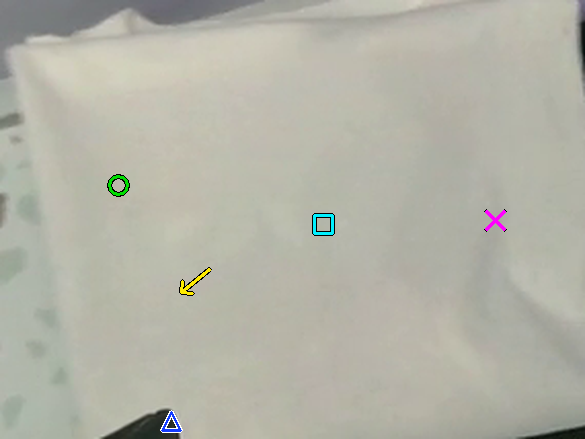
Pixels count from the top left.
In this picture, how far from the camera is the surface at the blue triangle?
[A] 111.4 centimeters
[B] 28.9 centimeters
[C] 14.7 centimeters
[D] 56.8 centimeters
C
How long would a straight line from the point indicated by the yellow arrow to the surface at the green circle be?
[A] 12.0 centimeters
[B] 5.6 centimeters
B
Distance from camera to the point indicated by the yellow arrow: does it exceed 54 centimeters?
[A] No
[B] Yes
A
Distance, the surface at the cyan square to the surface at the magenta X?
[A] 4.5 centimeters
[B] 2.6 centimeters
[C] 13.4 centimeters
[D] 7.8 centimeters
D
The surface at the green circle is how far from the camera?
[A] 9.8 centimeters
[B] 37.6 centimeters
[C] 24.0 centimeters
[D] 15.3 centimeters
B
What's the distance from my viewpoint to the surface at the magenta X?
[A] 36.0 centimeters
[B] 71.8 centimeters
A
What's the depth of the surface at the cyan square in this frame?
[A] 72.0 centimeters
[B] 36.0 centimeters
B
